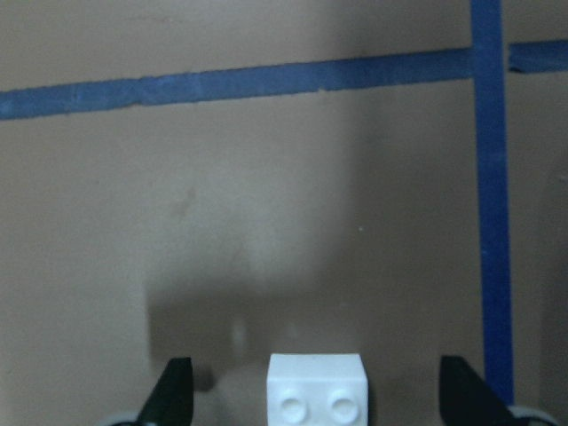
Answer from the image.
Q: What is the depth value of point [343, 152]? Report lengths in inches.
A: 5.7
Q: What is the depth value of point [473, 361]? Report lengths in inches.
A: 5.9
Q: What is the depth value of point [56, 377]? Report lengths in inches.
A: 6.2
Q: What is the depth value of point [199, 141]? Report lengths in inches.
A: 5.8
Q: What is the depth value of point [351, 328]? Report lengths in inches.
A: 6.0
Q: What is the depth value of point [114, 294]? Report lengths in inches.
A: 6.1
